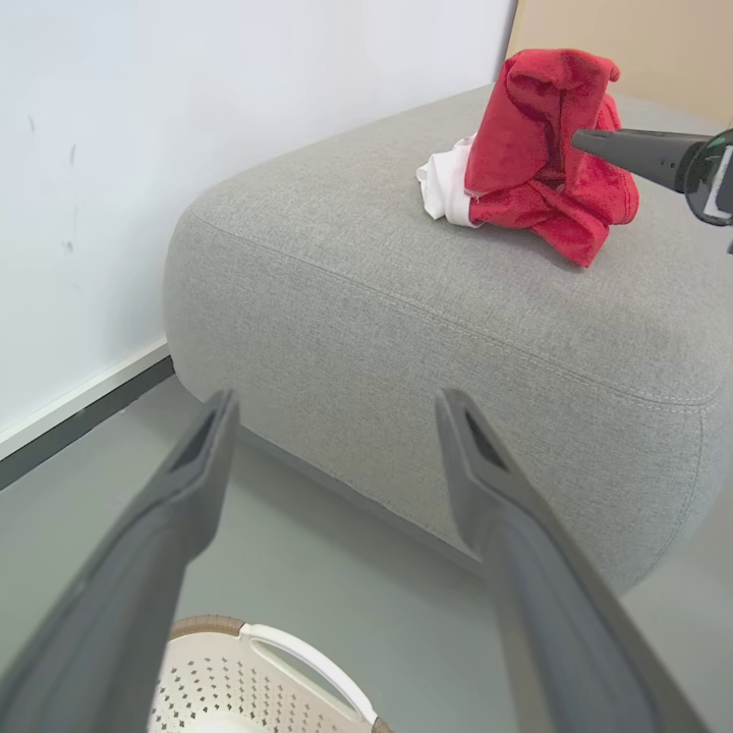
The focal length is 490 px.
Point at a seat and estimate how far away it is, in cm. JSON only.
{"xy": [456, 326], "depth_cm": 38.8}
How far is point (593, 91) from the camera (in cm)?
33.7
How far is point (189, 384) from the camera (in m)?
0.569
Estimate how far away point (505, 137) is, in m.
0.377
